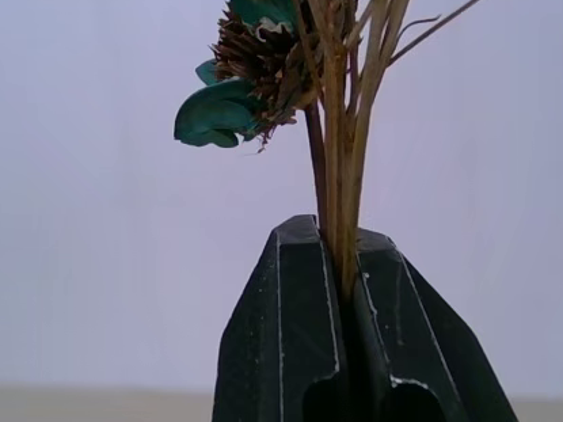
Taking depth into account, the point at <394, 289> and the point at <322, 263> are 0.4 inches apart.
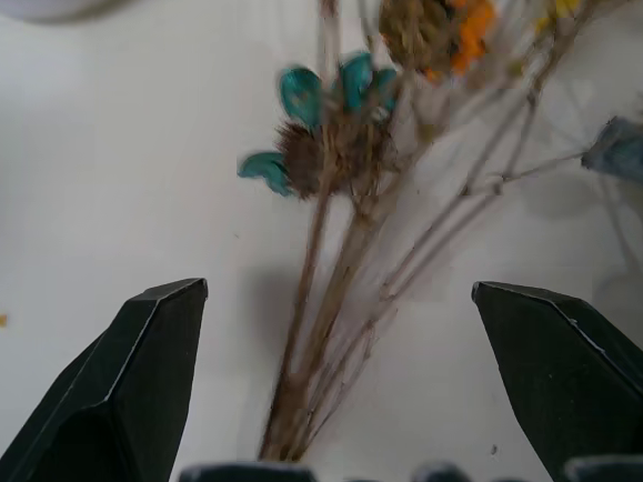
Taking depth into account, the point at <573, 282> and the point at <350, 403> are 3.1 inches apart.
